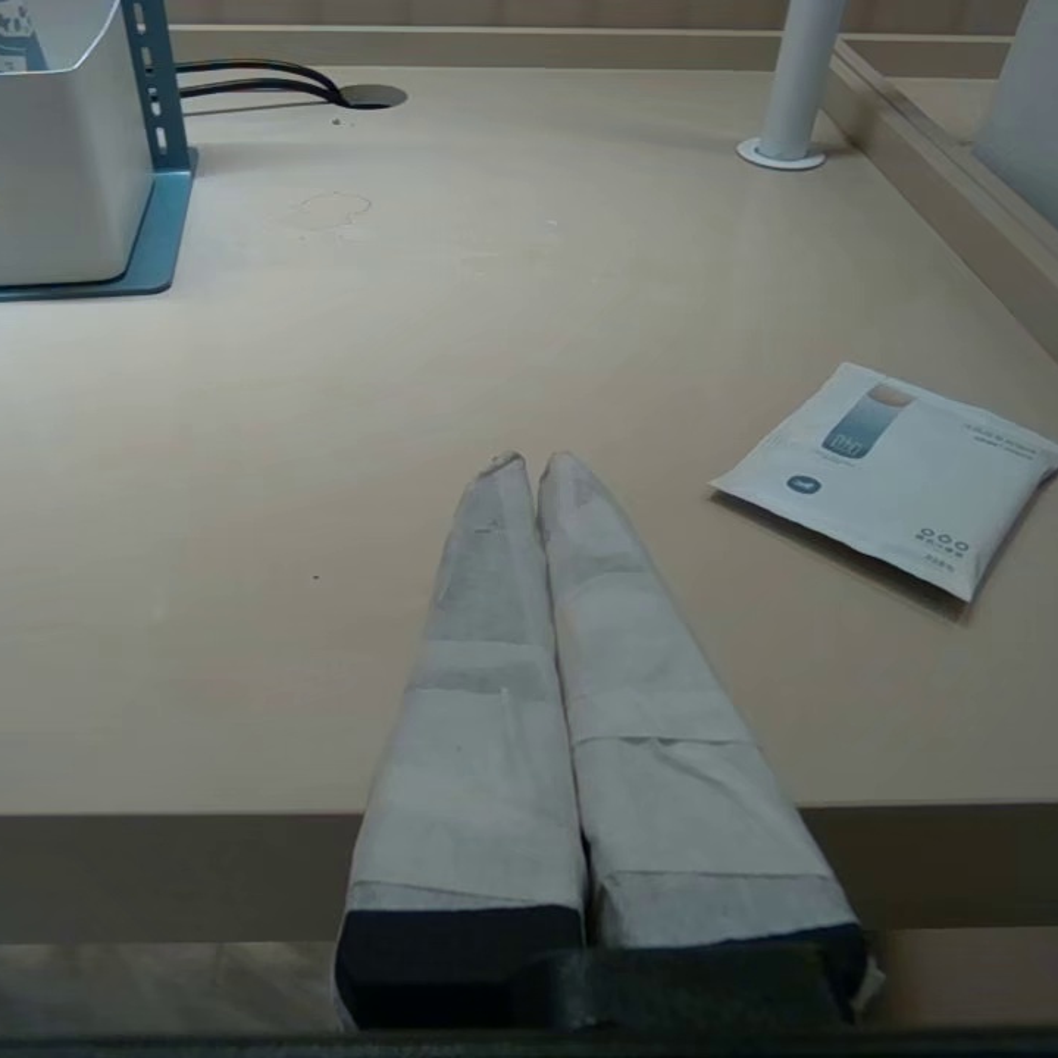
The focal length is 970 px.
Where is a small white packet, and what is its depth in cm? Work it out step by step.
Pixel: (892, 468)
Edge pixels: (784, 420), (1012, 522)
Apparent size = sqrt((1012 - 784)^2 + (522 - 420)^2) = 250 px
Actual size ≈ 9.5 cm
Distance = focal length * actual size / apparent size = 970 * 9.5 / 250 = 36.9 cm
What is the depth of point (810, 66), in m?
0.60
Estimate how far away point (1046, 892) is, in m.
0.32
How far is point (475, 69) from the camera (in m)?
0.77
